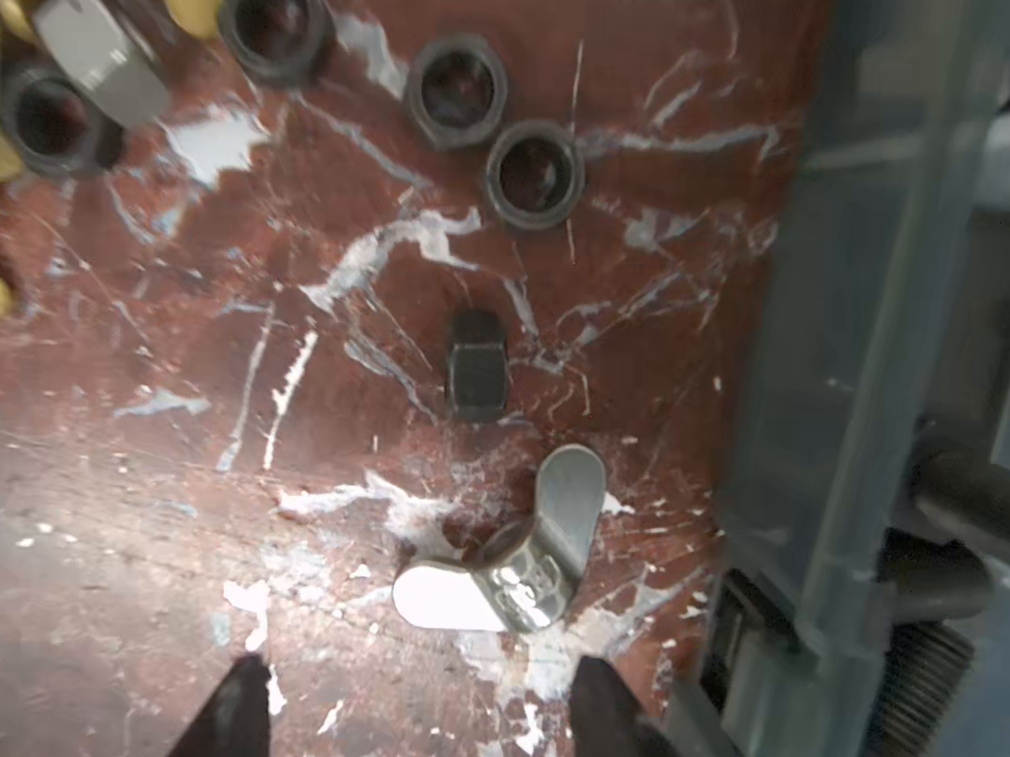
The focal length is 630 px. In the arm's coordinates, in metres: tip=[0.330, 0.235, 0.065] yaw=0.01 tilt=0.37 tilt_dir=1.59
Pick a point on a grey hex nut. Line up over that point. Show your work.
Grey hex nut: at (98, 49)
Where the gripper would land: (423, 528)
Gap right in the picture: about -0.060 m
Gap up in the picture: about 0.095 m
Picture right, in the arm's axes = (cos(yaw), sin(yaw)) = (cos(0.01), sin(0.01)) = (1.000, 0.010)
Picture up, in the arm's axes = (-sin(yaw), cos(yaw)) = (-0.010, 1.000)
Move = gap right * picture right + gap up * picture up = -0.060 * (1.000, 0.010) + 0.095 * (-0.010, 1.000) = (-0.061, 0.094) m
Goal = tip + move = (0.330, 0.235) + (-0.061, 0.094) = (0.269, 0.329) m
Length of the move = sqrt((-0.061)^2 + 0.094^2) = 0.112 m
Lined up before moving (within 0.02 m)? 0.112 >= 0.02, so no
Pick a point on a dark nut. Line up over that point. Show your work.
Dark nut: at (458, 84)
Where the gripper would land: (423, 528)
Gap right in the picture: about 0.007 m
Gap up in the picture: about 0.095 m
Picture right, in the arm's axes = (cos(yaw), sin(yaw)) = (cos(0.01), sin(0.01)) = (1.000, 0.010)
Picture up, in the arm's axes = (-sin(yaw), cos(yaw)) = (-0.010, 1.000)
Move = gap right * picture right + gap up * picture up = 0.007 * (1.000, 0.010) + 0.095 * (-0.010, 1.000) = (0.006, 0.095) m
Goal = tip + move = (0.330, 0.235) + (0.006, 0.095) = (0.336, 0.330) m
Length of the move = sqrt(0.006^2 + 0.095^2) = 0.095 m
Lined up before moving (within 0.02 m)? 0.095 >= 0.02, so no
